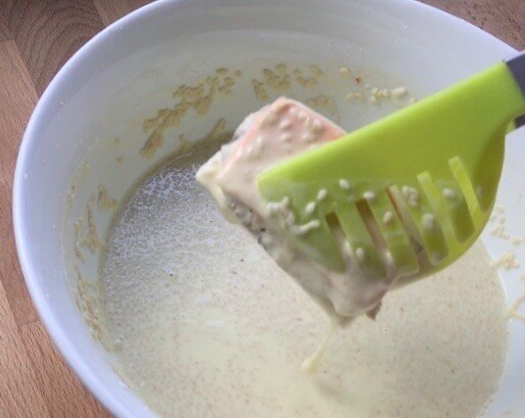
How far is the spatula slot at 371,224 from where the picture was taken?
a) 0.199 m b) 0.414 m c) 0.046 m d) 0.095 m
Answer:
b
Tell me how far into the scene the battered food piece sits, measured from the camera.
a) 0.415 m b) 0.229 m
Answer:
a
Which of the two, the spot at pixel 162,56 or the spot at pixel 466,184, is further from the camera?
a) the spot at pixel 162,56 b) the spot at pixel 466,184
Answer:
a
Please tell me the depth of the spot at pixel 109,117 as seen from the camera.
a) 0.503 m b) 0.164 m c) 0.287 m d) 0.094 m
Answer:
a
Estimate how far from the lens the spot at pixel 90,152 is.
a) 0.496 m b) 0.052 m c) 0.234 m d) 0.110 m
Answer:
a
